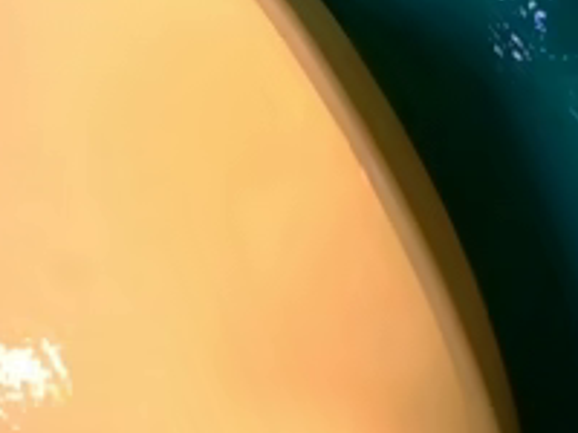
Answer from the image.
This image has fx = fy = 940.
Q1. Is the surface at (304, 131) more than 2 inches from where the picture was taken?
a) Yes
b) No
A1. a

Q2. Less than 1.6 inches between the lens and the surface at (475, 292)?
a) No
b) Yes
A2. a

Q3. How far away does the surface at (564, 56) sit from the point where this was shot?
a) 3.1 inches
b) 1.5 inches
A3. a

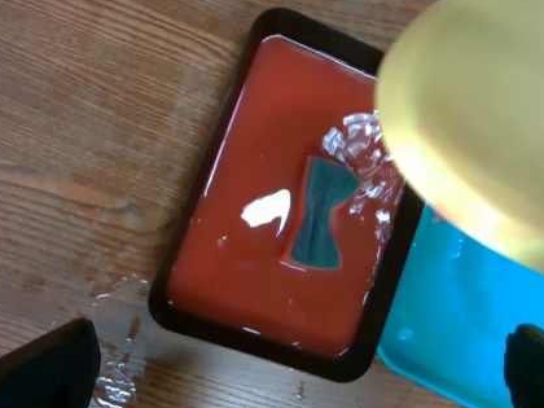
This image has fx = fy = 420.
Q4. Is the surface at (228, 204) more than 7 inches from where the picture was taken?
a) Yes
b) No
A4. a

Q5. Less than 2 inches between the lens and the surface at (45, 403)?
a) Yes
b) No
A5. b

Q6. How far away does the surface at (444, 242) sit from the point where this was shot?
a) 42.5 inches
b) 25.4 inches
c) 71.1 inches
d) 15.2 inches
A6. d

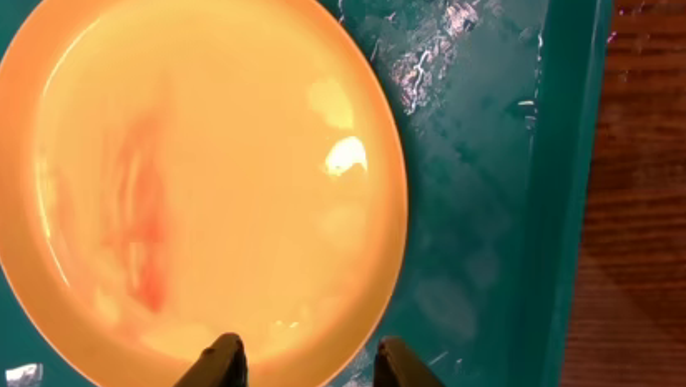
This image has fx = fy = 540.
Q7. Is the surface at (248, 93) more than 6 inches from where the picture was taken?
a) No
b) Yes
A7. b

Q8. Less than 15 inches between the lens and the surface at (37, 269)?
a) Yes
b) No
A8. a

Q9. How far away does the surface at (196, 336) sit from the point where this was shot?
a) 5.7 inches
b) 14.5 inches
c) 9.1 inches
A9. c

